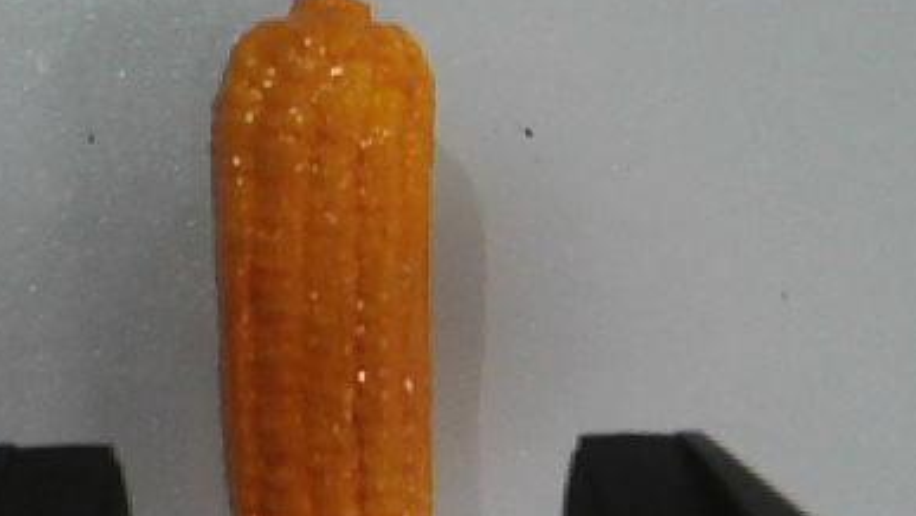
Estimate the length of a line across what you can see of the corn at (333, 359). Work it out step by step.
Actual size ≈ 3.9 cm
Endpoints: (223, 359), (429, 359)
Size in the image = 429 − 223 = 206 px
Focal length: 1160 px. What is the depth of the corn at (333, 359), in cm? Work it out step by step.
Depth = focal length × actual size / size in the image = 1160 × 3.9 / 206 = 22.0 cm
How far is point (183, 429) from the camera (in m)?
0.253
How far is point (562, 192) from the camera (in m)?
0.261
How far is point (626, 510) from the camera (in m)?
0.100
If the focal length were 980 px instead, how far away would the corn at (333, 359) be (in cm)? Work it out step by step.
Depth = focal length × actual size / size in the image = 980 × 3.9 / 206 = 18.6 cm
